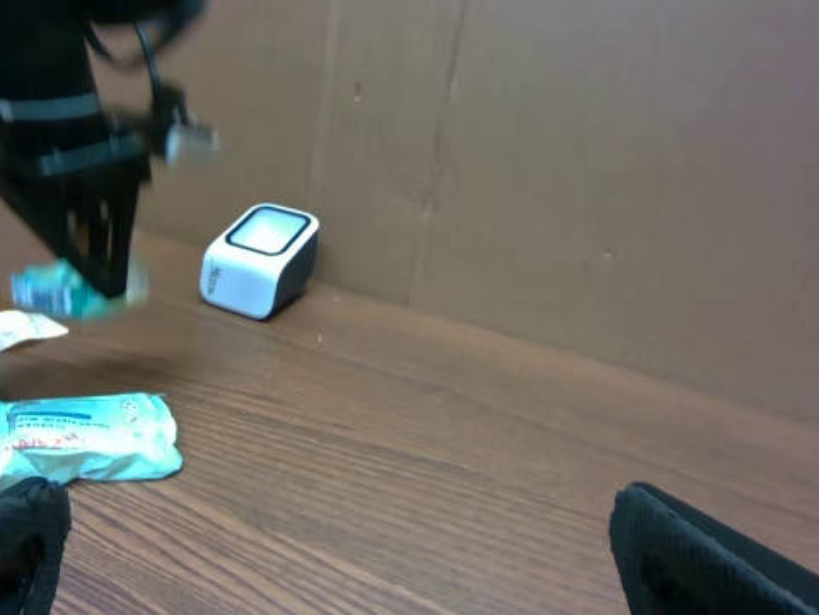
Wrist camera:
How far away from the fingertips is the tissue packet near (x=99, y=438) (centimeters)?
29.9 centimeters.
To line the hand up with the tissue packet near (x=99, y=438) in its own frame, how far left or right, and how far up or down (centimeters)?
Left by 15.8 centimeters and down by 14.7 centimeters.
